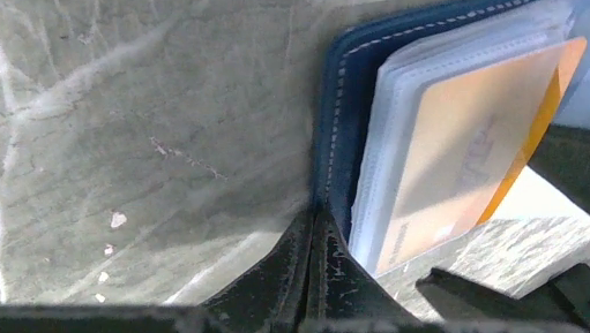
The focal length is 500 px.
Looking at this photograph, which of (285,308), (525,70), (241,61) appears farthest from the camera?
(525,70)

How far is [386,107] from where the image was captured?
0.379 feet

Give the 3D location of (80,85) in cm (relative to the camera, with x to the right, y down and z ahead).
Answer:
(-3.8, -1.4, 9.1)

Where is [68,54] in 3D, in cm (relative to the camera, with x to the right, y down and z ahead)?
(-3.8, -1.9, 8.6)

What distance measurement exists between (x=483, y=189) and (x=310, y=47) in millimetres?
87

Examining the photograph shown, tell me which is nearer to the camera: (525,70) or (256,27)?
(256,27)

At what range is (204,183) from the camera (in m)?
0.122

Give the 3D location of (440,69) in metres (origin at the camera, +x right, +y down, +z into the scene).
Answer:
(0.033, -0.022, 0.111)

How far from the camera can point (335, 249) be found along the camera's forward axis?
0.357ft

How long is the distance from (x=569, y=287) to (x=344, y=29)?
308 millimetres

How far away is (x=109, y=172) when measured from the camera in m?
0.107

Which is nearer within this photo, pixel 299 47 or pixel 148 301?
pixel 299 47

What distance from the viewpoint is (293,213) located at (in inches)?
5.76

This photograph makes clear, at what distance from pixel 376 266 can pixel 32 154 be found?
0.109m

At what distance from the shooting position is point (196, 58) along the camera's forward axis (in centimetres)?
9.7

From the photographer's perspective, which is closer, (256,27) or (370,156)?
(256,27)

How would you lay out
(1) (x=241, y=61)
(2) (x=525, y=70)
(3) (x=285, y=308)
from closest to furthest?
(3) (x=285, y=308), (1) (x=241, y=61), (2) (x=525, y=70)

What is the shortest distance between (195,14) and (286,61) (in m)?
0.023

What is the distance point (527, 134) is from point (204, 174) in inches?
3.81

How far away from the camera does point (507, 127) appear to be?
139mm

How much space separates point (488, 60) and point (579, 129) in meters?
0.052

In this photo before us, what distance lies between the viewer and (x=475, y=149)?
0.140 m

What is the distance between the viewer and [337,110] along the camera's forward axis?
0.119m
